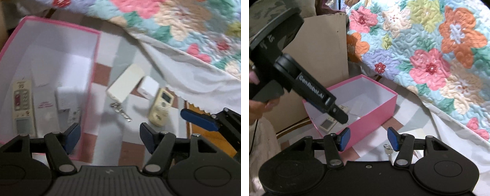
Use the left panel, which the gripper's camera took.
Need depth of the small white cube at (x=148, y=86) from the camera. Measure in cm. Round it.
Roughly 42 centimeters from the viewpoint.
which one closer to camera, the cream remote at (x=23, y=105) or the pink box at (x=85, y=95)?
Should be the cream remote.
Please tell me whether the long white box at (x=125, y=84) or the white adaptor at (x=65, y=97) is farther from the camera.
Farther: the long white box
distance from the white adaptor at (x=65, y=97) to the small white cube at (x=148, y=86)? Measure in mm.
Estimated: 229 millimeters.
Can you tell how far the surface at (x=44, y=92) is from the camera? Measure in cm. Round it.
Approximately 31 centimeters.
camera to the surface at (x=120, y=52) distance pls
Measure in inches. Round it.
Looks like 17 inches.
